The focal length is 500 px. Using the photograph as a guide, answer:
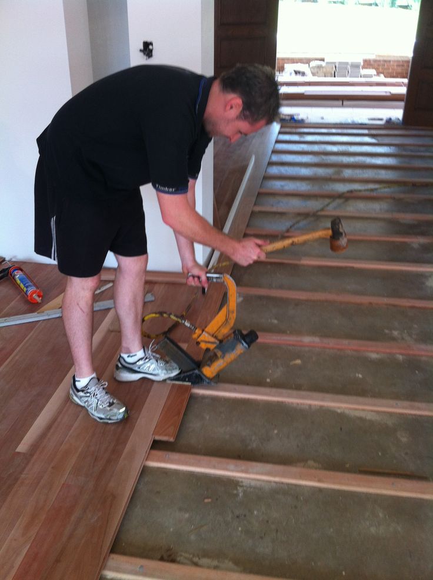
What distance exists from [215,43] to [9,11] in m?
5.35

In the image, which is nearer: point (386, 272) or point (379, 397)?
point (379, 397)

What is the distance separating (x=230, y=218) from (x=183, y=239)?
1765 millimetres

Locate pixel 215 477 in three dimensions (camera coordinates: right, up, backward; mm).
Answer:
(-5, -604, -1624)

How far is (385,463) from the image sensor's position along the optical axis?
5.58ft

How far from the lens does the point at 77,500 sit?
151cm

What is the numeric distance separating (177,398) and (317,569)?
0.79 meters

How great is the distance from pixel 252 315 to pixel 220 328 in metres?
0.66

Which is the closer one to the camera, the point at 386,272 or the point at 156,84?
the point at 156,84

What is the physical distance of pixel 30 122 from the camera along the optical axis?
277cm

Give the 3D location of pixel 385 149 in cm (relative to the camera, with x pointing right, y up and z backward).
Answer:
(171, 142, -511)

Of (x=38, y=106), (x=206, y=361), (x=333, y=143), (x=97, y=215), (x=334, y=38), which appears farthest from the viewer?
(x=334, y=38)

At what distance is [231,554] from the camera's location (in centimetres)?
139

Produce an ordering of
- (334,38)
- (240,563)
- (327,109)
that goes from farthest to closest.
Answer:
(334,38)
(327,109)
(240,563)

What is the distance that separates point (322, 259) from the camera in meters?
3.08

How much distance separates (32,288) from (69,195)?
122 centimetres

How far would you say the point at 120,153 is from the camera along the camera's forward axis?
154cm

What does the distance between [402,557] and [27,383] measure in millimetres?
1479

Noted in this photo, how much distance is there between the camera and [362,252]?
3.23 meters

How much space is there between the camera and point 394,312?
2592 mm

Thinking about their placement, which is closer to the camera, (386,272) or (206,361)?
(206,361)

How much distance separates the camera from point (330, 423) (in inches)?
73.4

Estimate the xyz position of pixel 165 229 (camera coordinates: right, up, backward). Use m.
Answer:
(-0.30, 0.35, -2.93)
